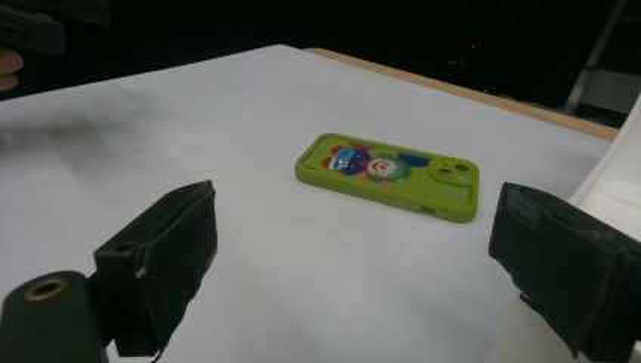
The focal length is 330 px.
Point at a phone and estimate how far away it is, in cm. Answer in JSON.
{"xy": [421, 182], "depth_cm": 27.1}
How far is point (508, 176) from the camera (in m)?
0.297
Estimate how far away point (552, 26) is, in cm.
137.6
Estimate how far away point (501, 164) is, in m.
0.314
